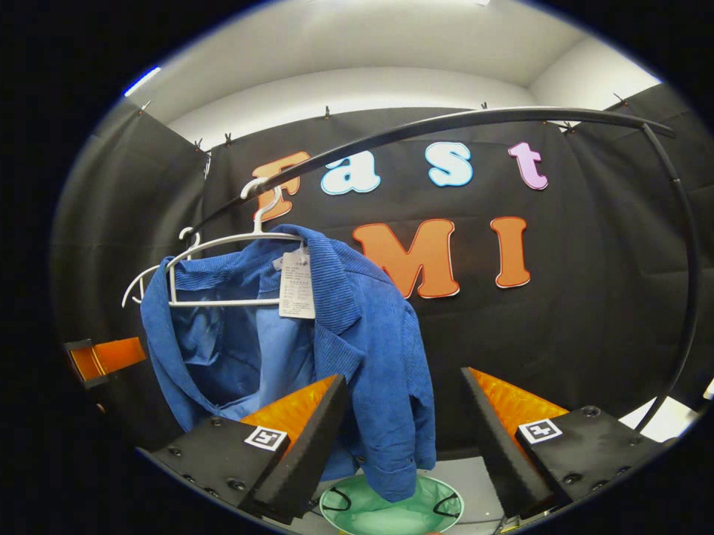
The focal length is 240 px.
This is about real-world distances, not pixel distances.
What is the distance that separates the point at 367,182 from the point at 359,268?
27.71 inches

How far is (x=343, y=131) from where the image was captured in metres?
0.977

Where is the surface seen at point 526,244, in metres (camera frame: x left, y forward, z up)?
(-0.697, 0.810, 0.115)

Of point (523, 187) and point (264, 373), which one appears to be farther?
point (523, 187)

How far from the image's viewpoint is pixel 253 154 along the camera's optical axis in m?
0.981

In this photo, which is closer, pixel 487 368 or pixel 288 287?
pixel 288 287

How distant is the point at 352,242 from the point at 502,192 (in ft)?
2.305

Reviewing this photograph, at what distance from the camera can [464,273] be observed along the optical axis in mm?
827

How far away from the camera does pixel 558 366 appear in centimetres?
70.7

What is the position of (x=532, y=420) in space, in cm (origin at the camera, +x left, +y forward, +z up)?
(-6.9, 5.9, -7.4)

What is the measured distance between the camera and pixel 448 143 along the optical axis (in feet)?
3.017

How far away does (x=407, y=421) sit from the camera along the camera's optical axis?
0.293 m

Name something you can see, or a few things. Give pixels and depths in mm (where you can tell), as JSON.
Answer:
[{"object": "white hanger", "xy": [256, 235]}, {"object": "green laundry hamper", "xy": [391, 513]}, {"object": "black rail", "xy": [439, 122], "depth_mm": 170}, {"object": "blue corduroy jacket", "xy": [358, 349], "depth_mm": 306}]

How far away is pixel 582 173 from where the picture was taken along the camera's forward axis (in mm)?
807

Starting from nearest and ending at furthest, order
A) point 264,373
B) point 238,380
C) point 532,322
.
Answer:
point 264,373
point 238,380
point 532,322

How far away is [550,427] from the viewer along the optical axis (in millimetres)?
45

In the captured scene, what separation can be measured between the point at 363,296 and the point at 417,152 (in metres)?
0.899

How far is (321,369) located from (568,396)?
130.1cm
